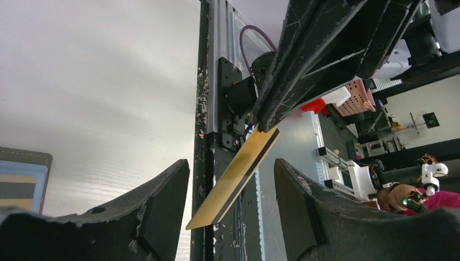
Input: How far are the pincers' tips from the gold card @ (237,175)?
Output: 1.5cm.
